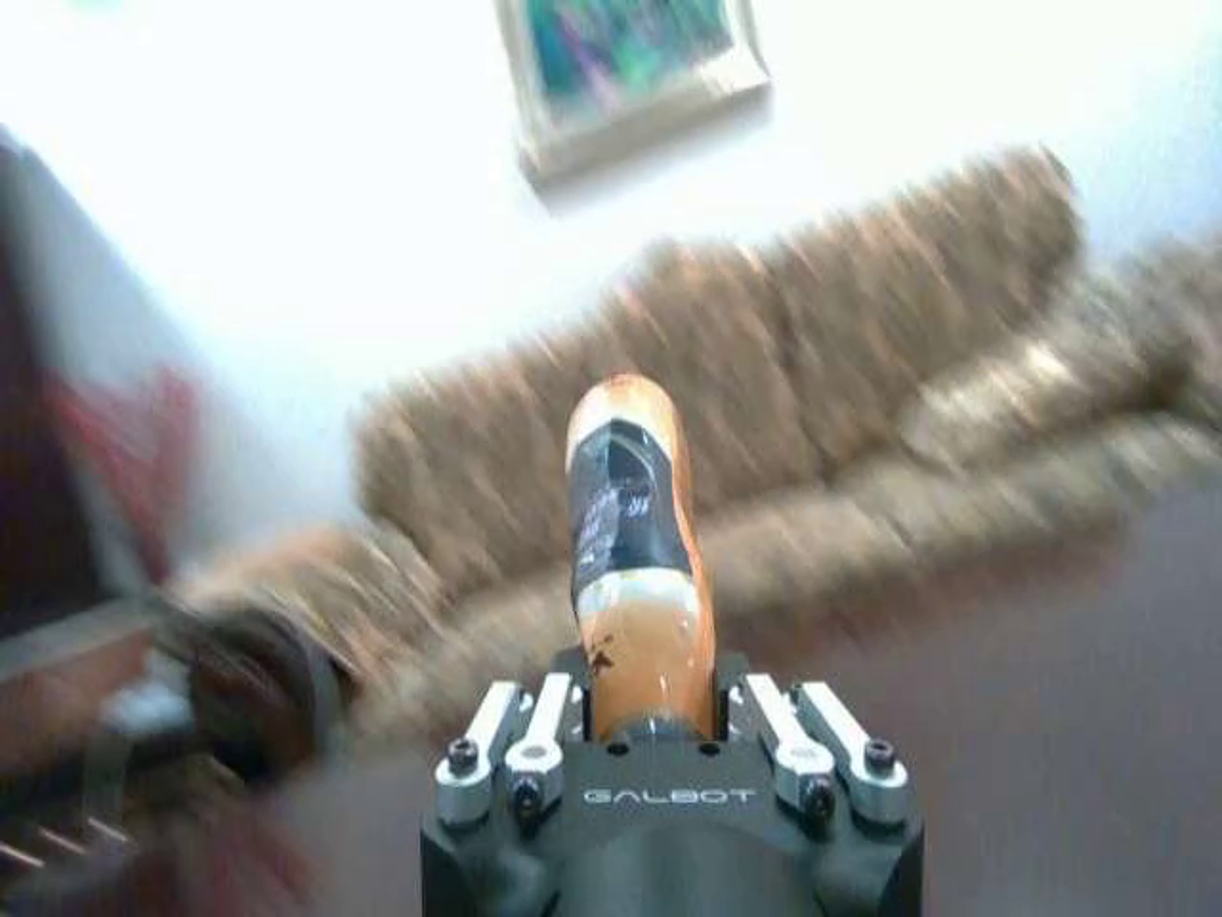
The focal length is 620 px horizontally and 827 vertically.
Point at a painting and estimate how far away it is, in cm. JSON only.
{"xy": [608, 71], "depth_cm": 199.4}
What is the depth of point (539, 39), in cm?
199.9
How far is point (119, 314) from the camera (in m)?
2.23
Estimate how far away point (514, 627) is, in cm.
131.0
